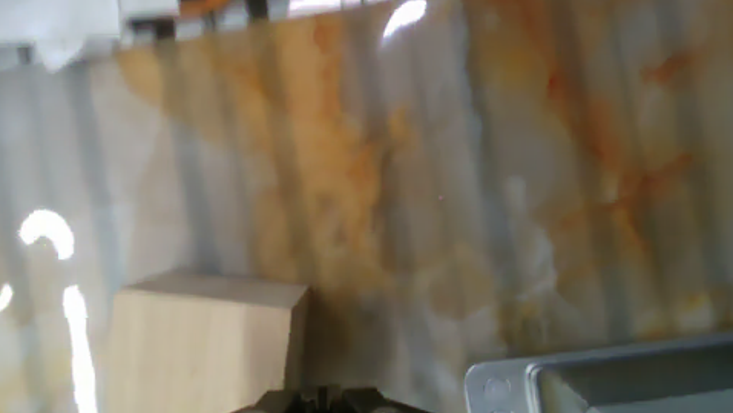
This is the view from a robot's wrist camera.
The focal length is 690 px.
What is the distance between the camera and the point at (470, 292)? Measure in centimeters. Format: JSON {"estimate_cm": 28.3}
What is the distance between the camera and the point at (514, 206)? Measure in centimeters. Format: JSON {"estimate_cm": 28.3}
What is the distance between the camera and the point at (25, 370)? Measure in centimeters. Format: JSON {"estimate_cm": 28.3}
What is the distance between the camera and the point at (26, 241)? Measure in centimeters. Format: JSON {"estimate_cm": 28.3}
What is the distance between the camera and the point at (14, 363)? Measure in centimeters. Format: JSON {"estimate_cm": 28.3}
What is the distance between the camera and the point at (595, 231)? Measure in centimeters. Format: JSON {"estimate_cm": 28.2}
